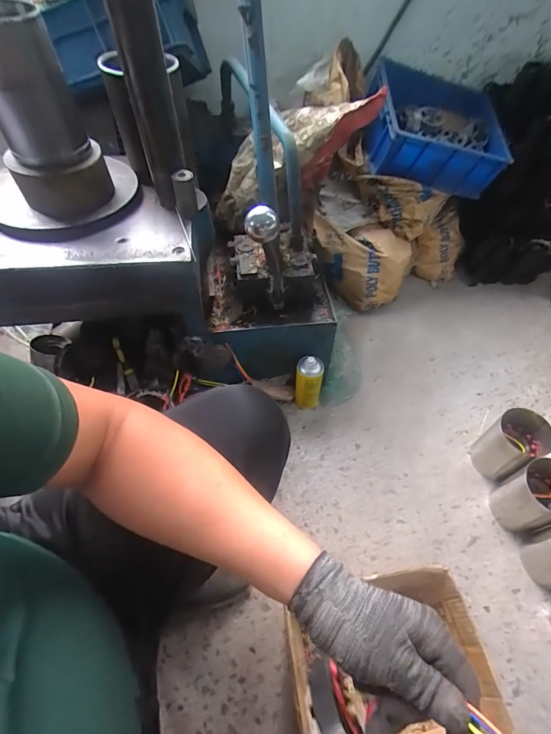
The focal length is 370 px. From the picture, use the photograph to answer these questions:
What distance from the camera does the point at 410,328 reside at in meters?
1.120

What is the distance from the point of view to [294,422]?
0.940m

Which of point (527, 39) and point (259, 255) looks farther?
point (527, 39)

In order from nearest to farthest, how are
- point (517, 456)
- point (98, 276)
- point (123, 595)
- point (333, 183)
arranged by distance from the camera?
1. point (123, 595)
2. point (98, 276)
3. point (517, 456)
4. point (333, 183)

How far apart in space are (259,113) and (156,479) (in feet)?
1.819

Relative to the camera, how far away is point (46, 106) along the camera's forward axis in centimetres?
59.6

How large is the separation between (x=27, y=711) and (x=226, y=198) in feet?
2.843

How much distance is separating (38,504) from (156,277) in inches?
15.48

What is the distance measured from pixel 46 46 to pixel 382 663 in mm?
785

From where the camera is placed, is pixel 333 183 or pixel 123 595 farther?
pixel 333 183

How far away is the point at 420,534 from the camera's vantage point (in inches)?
30.40

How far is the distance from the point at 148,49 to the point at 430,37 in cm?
89.0

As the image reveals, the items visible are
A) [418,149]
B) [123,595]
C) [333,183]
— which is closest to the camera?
[123,595]

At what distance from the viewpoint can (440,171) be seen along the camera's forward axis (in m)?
1.011

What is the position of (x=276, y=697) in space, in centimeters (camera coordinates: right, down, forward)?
(0.4, 59.1, 62.9)

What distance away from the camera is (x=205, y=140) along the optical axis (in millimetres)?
987

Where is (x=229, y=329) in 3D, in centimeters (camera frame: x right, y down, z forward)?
(-9.3, -7.8, 79.9)

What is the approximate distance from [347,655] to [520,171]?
1405 mm

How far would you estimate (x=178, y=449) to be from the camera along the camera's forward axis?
1.132ft

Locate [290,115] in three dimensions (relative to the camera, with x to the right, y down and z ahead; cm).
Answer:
(4.0, -55.5, 83.8)

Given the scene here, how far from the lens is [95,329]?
3.361ft

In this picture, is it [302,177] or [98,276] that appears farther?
[302,177]

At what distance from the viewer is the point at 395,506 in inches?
31.89
